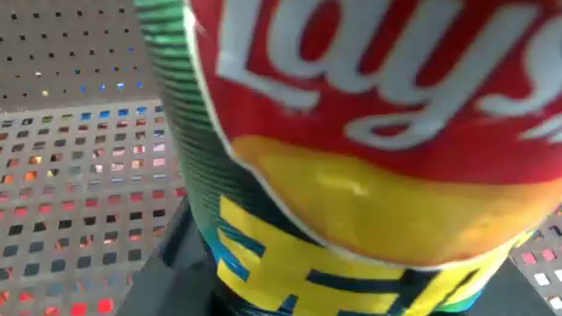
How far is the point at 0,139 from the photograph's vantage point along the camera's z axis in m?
0.229

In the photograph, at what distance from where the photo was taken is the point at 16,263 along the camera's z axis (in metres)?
0.187

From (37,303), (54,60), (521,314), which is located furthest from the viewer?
(54,60)

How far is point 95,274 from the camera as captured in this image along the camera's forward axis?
187mm

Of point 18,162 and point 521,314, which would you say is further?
point 18,162

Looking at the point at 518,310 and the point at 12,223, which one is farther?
the point at 12,223

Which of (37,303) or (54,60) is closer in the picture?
(37,303)

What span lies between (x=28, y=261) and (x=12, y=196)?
0.040m

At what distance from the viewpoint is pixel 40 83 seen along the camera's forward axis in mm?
238

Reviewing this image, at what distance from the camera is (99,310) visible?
0.178m

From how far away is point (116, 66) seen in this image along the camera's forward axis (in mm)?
241

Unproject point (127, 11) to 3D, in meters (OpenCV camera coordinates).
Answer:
(-0.086, -0.082, 0.227)

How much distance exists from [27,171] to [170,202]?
78mm

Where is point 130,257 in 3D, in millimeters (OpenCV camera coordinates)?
(-72, 47, 194)

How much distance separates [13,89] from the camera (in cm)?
23.7

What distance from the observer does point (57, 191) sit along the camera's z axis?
0.695 ft

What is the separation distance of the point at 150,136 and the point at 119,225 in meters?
0.059

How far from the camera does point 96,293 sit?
182 millimetres

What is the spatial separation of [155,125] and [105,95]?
0.037m

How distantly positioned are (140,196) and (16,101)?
100 mm

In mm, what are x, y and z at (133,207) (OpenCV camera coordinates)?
(-76, 25, 210)

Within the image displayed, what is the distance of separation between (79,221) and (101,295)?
0.137 ft

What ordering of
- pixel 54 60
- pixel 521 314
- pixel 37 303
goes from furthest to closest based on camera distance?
1. pixel 54 60
2. pixel 37 303
3. pixel 521 314
